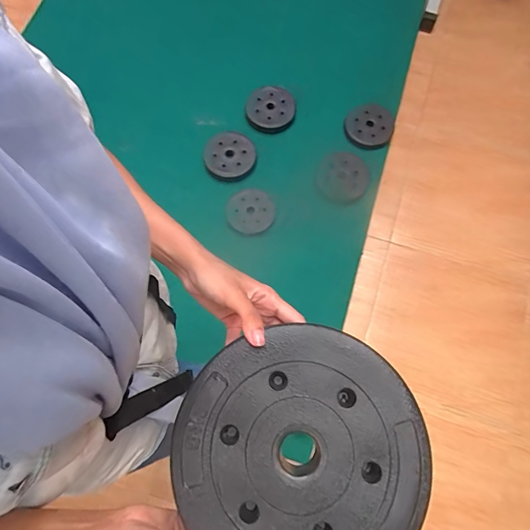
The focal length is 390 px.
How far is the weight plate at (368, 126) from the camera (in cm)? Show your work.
Edges: (343, 126), (393, 126)
Actual size ≈ 18.9 cm
Apparent size = 393 - 343 = 50 px
Depth = focal length · actual size / apparent size = 390 · 18.9 / 50 = 147.4 cm
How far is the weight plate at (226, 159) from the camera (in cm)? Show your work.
Edges: (202, 156), (256, 156)
Actual size ≈ 19.4 cm
Apparent size = 256 - 202 = 54 px
Depth = focal length · actual size / apparent size = 390 · 19.4 / 54 = 140.1 cm
